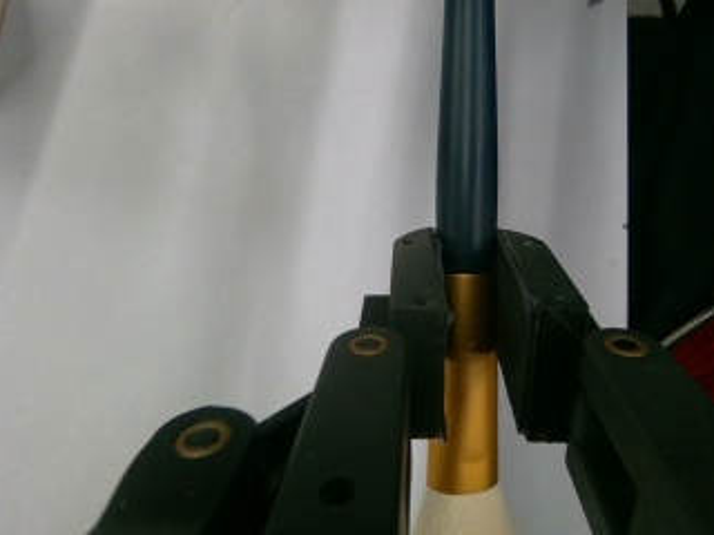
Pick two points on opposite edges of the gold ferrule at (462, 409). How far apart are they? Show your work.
Actual size ≈ 4.1 cm
Edge pixels: (462, 275), (462, 493)
Size in the image = 493 - 275 = 218 px
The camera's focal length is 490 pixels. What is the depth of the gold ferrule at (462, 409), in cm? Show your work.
Distance from the camera = focal length × actual size / size in the image = 490 × 4.1 / 218 = 9.2 cm
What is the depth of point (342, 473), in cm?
5.0
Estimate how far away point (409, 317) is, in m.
0.073
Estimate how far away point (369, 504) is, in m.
0.046
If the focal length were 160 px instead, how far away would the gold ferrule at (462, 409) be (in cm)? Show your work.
Distance from the camera = focal length × actual size / size in the image = 160 × 4.1 / 218 = 3.0 cm
